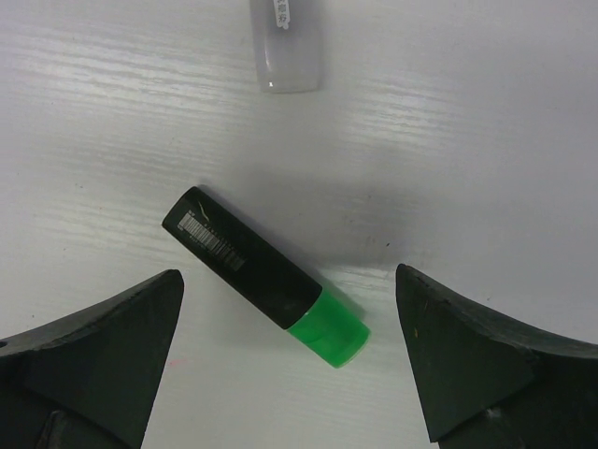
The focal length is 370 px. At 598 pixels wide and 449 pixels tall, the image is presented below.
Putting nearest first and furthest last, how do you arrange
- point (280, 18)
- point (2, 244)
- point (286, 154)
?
point (280, 18) → point (286, 154) → point (2, 244)

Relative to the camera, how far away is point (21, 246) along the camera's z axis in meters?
0.179

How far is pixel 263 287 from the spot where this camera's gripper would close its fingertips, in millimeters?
18

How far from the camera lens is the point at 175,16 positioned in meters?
0.143

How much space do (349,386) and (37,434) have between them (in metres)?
0.155

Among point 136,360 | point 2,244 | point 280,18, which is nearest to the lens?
point 136,360

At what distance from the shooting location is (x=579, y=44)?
0.455 feet

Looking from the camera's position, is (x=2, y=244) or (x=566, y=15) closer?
(x=566, y=15)

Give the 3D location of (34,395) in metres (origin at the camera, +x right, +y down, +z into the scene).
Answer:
(-0.049, 0.031, 0.067)

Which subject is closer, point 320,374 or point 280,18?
point 280,18

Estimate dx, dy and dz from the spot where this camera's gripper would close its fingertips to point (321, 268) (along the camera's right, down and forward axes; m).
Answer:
(0.015, 0.000, 0.025)

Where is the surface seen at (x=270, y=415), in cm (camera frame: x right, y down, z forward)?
(-1.7, 10.5, 20.5)

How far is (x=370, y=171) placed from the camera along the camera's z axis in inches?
6.23

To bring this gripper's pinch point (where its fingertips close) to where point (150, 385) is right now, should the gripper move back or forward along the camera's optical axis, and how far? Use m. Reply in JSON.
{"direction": "back", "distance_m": 0.032}

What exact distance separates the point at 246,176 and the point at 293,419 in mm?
138

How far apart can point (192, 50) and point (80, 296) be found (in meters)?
0.132

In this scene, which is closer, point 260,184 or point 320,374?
point 260,184

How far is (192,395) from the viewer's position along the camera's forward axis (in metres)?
0.204

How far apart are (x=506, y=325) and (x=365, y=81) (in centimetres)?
10.4

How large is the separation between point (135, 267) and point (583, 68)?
8.24 inches

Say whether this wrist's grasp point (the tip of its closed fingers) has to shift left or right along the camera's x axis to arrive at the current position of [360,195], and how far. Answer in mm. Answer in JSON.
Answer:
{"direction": "right", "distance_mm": 31}

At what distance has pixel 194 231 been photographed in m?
0.158

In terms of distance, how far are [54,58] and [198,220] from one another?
88mm

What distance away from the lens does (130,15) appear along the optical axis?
143 millimetres

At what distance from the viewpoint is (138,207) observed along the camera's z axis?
169mm

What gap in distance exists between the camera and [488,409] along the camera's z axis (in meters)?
0.075

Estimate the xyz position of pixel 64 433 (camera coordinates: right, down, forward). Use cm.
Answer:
(-4.9, 4.3, 7.6)
